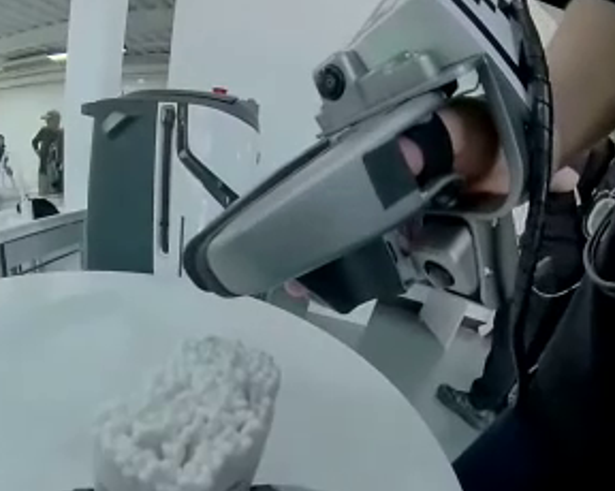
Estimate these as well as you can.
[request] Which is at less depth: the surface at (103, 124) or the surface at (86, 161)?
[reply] Between the surface at (103, 124) and the surface at (86, 161), the one closer to the camera is the surface at (103, 124).
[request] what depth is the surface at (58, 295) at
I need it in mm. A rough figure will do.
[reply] The surface at (58, 295) is at a depth of 272 millimetres.
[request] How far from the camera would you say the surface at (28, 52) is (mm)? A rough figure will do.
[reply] From the look of it, the surface at (28, 52) is 3333 millimetres from the camera.
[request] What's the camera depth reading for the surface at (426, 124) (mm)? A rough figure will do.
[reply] From the viewpoint of this photo, the surface at (426, 124) is 135 millimetres away.
